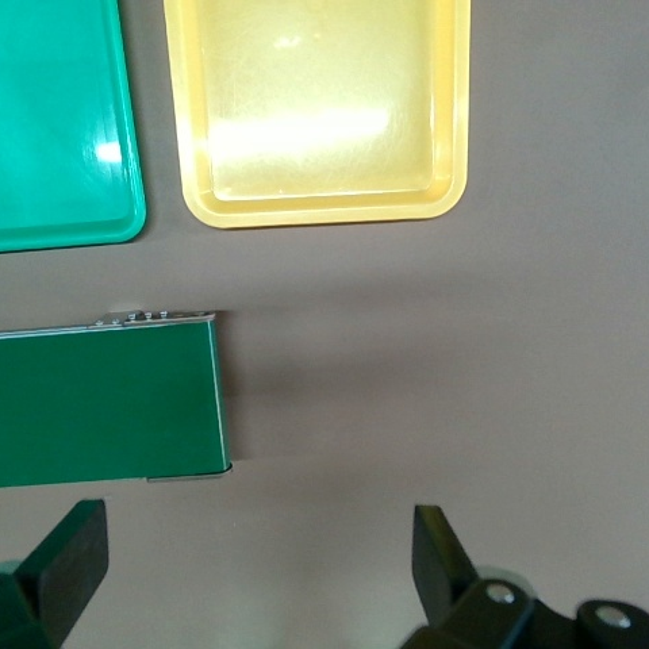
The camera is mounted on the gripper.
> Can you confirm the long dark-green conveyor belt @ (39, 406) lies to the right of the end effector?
No.
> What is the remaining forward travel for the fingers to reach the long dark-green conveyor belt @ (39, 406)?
0.32 meters.
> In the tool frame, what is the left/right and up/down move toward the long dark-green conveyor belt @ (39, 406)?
Left by 0.23 meters; down by 0.05 meters.
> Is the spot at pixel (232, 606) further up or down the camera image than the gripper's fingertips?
Down.
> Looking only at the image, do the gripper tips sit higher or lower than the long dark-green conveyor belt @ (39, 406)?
Lower.
